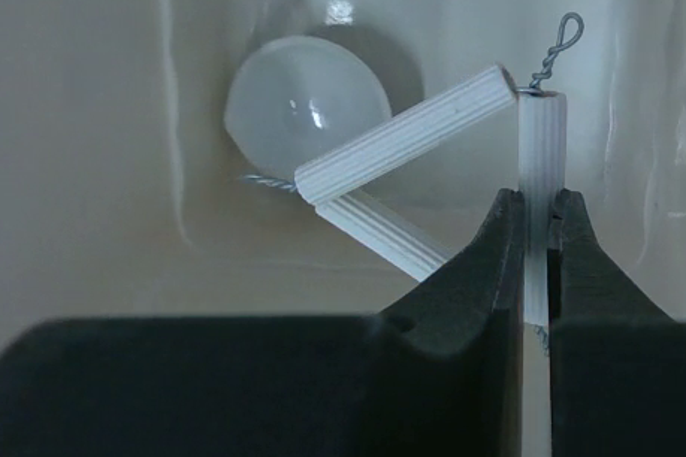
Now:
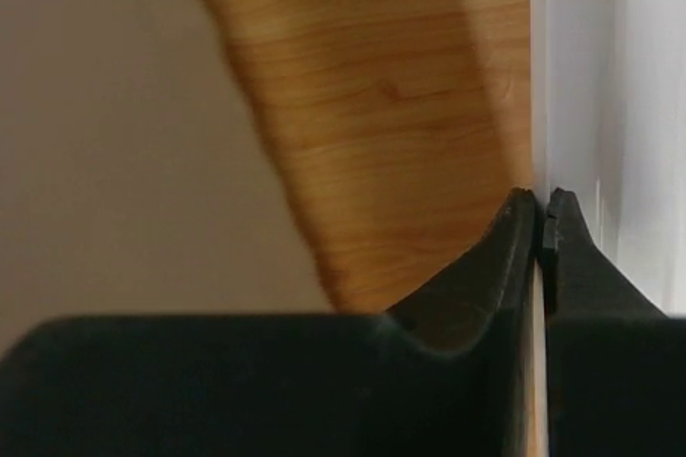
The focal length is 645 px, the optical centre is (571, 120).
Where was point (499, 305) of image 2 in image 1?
on the gripper
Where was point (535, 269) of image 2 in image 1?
on the gripper
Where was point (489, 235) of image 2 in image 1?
on the gripper
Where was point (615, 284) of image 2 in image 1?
on the gripper
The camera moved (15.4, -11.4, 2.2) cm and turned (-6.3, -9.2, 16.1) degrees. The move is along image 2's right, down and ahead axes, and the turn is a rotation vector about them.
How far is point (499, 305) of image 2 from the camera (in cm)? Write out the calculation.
Match in image 1: it moves with the camera, so can't triangulate
Depth ≈ 8.0 cm
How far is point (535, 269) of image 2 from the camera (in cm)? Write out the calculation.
Match in image 1: it moves with the camera, so can't triangulate
Depth ≈ 10.0 cm
